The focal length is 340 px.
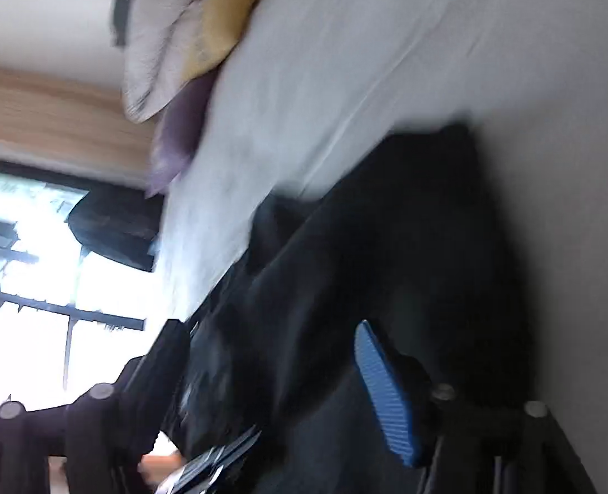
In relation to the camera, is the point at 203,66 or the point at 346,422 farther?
the point at 203,66

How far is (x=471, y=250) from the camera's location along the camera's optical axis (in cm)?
12.2

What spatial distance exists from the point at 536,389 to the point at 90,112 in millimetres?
2640

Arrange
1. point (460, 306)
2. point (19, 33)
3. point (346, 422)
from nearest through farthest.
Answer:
point (460, 306) → point (346, 422) → point (19, 33)

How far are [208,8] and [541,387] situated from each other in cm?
95.7

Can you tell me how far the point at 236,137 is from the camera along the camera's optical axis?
49.2 centimetres

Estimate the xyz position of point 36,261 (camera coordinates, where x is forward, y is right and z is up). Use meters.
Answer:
(2.076, -2.118, -0.134)

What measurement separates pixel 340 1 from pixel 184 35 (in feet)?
4.024

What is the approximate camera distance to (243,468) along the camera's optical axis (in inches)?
8.45

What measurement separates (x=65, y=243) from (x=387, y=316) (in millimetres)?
2866

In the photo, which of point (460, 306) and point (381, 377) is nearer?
point (381, 377)

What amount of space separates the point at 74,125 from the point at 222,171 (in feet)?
6.909

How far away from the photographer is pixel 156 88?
1410mm

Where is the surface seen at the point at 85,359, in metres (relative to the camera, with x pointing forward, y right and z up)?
(2.474, -1.949, -1.049)

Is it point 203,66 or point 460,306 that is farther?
point 203,66

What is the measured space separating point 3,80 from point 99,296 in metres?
1.956

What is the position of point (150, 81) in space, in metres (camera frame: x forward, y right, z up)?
(1.364, -0.726, 0.801)

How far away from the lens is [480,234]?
0.120 m

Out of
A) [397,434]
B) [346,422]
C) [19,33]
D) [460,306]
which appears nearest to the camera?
[397,434]

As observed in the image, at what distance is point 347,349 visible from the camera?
0.581ft

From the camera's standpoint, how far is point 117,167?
1970 millimetres

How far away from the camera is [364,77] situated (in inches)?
8.65

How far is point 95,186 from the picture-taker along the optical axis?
201.2 cm
